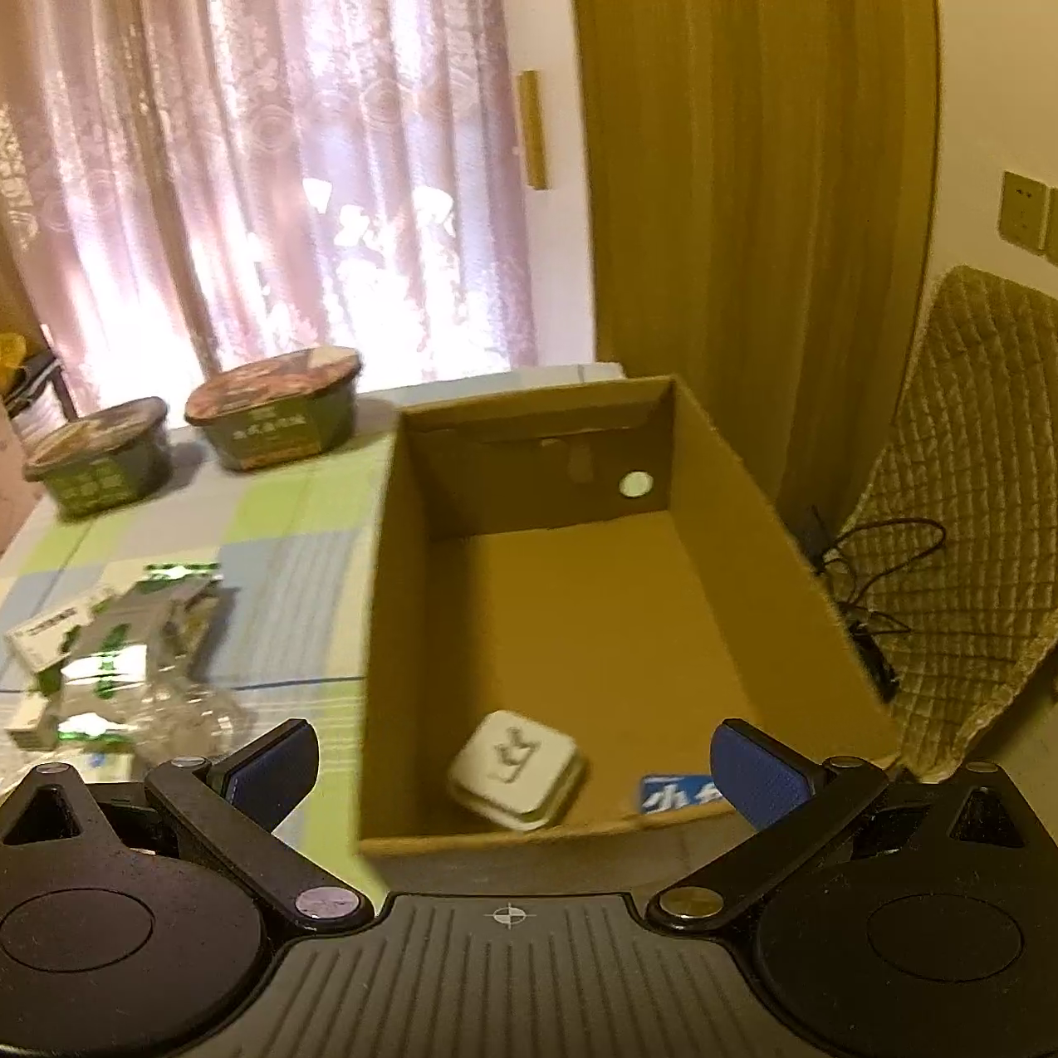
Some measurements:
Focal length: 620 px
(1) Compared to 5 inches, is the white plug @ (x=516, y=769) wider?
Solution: no
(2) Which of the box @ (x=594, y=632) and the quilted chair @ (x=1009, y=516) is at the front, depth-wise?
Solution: the box
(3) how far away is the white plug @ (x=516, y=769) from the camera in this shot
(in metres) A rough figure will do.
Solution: roughly 0.33 metres
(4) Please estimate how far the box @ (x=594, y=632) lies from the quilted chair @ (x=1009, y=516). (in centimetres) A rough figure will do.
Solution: roughly 52 centimetres
